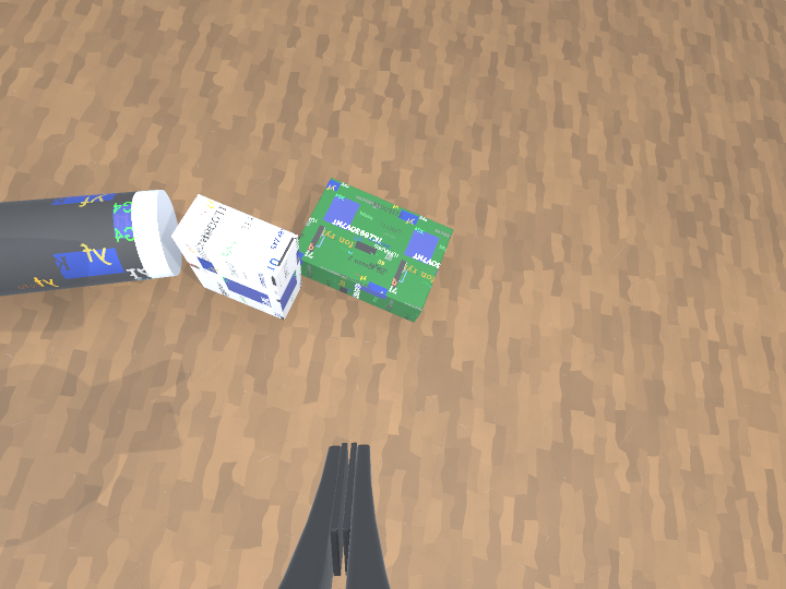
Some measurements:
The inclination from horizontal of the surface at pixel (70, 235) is 19 deg.
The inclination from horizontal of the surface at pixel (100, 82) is 0 deg.
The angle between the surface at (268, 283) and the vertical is 0 deg.
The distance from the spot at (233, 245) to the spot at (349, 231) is 4 inches.
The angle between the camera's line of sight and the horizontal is 68 deg.
